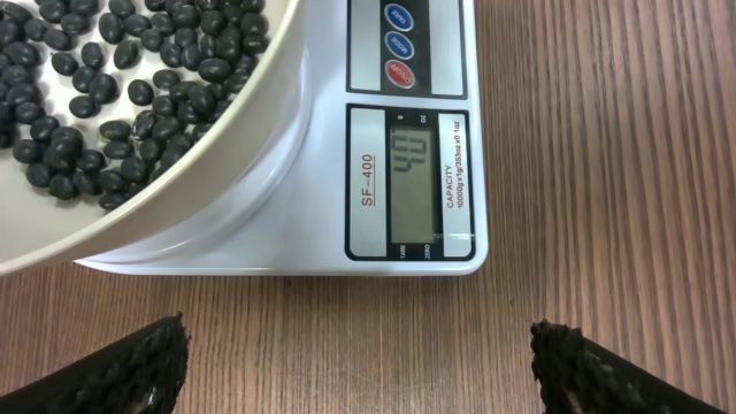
Of the two, the spot at pixel <107, 263> and the spot at pixel <577, 130>, the one nearest the camera is the spot at pixel <107, 263>.
The distance of the spot at pixel <577, 130> from the spot at pixel <651, 239> is about 63 millimeters.
The camera is separated from the spot at pixel <661, 28> by 197 millimeters.
Looking through the camera, the spot at pixel <288, 76> is about 95 millimeters away.
Depth comparison of the spot at pixel <651, 239> and the spot at pixel <25, 216>: the farther is the spot at pixel <651, 239>.
The distance between the camera and the spot at pixel <376, 206> comes out to 157 millimeters.
Straight-line distance, the spot at pixel <376, 206> to the spot at pixel <661, 28>: 184 millimeters.
